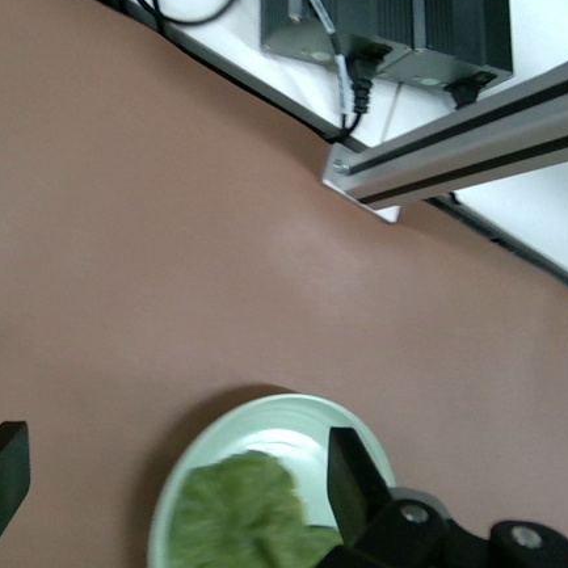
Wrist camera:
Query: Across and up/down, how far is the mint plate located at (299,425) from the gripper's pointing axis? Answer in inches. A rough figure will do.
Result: 3 inches right, then 3 inches down
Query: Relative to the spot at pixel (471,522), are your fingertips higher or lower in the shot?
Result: higher
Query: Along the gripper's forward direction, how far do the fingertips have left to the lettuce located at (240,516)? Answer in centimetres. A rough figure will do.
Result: roughly 19 centimetres
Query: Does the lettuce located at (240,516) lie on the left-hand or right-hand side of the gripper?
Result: right
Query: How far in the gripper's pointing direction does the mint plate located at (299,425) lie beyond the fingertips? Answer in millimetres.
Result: roughly 217 millimetres
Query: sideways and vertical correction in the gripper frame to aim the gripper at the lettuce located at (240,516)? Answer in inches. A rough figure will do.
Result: 1 inch right, then 5 inches down
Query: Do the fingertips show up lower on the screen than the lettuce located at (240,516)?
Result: no
